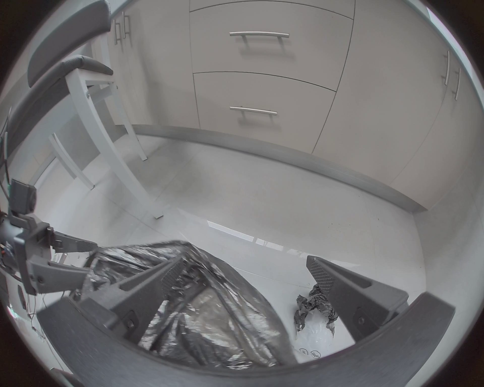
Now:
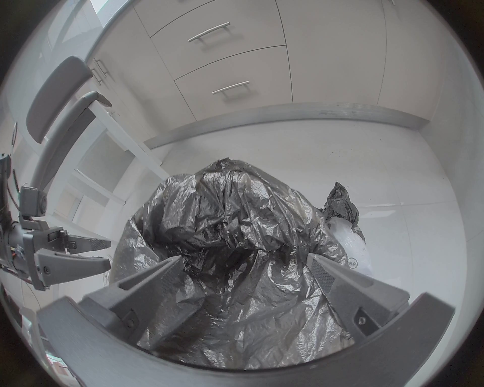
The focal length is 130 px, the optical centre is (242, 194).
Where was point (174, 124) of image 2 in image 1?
[175, 121]
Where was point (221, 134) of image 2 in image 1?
[222, 153]
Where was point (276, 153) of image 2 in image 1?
[275, 204]
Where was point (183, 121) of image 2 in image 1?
[185, 123]
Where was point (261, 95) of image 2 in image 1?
[282, 133]
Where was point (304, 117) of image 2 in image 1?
[314, 170]
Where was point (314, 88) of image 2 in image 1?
[340, 149]
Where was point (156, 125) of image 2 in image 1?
[156, 113]
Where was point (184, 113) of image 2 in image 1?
[190, 114]
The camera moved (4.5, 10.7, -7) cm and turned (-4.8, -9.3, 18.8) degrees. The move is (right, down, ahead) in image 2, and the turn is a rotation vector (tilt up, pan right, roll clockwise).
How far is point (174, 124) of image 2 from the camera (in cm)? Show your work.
Same point in image 1: (175, 121)
Lens distortion: too large to triangulate
Estimated depth ~ 60.9 cm
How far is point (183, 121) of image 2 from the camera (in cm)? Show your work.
Same point in image 1: (185, 123)
Lens distortion: too large to triangulate
Estimated depth ~ 59.1 cm
